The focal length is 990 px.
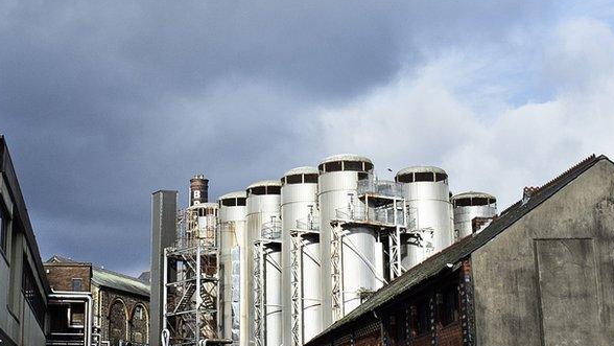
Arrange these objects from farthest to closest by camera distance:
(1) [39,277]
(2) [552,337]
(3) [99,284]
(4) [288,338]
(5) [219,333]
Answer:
(3) [99,284], (5) [219,333], (4) [288,338], (1) [39,277], (2) [552,337]

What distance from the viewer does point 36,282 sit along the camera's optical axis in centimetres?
4118

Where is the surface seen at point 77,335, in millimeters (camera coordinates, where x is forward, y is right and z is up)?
(50646, -11874, -8395)

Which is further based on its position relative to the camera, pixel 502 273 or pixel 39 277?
pixel 39 277

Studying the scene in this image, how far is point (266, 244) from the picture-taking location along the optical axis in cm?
5576

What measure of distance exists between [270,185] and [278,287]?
6.54m

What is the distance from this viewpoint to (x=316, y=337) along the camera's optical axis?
1634 inches

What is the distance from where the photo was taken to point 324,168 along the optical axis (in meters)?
50.6

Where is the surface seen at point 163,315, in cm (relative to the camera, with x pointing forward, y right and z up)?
(6352, -929, -919)

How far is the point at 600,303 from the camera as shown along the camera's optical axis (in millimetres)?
24934

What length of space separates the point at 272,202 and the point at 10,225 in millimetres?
28650

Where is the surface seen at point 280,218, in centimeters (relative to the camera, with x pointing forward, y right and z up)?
(5644, -153, -263)

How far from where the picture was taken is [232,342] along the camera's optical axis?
59688 millimetres

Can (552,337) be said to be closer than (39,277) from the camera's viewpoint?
Yes

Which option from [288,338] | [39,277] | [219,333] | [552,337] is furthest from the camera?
[219,333]

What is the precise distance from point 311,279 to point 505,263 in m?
25.6

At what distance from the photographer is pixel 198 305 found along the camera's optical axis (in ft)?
201

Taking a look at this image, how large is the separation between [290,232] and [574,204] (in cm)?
2698

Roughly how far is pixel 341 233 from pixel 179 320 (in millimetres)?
19865

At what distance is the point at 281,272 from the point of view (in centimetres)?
5374

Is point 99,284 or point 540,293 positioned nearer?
point 540,293

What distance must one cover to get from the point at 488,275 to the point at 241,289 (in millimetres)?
36080

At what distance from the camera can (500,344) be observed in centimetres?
2443
